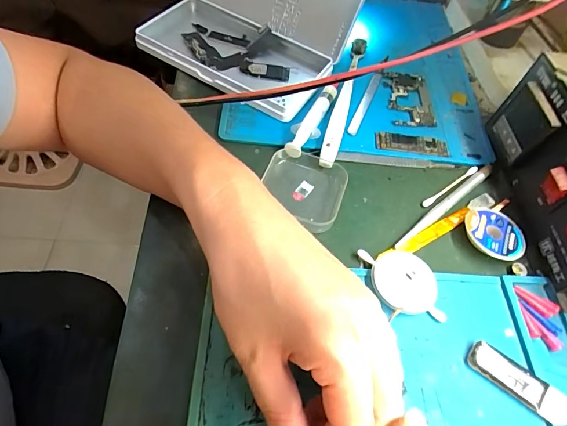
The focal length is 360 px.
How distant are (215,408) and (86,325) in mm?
358

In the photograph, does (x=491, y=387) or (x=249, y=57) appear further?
(x=249, y=57)

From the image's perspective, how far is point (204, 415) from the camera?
195 millimetres

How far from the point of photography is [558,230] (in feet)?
0.809

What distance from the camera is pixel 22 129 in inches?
10.35

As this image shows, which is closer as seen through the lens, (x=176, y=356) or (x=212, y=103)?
(x=176, y=356)

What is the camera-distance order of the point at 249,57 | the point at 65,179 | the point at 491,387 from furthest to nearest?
the point at 65,179
the point at 249,57
the point at 491,387

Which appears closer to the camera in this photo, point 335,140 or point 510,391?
point 510,391

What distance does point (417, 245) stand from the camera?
26.8 cm

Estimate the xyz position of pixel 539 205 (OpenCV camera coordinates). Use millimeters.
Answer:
(188, -5, 264)

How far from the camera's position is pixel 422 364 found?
22.2cm

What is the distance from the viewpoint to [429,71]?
376mm

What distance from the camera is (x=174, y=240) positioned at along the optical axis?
0.251 m

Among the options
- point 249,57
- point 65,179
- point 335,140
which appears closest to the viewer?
point 335,140

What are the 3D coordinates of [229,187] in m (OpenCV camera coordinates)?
(-0.028, -0.013, 0.186)

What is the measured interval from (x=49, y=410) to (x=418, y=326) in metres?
0.388

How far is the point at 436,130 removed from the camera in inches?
13.02

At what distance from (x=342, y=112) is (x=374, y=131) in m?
0.034

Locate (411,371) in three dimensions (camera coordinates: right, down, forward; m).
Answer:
(0.079, 0.098, 0.220)

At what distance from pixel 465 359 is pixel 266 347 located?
141mm

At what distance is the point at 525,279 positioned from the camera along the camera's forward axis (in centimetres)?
25.7

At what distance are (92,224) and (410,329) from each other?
1064mm

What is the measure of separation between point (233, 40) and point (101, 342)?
15.54 inches
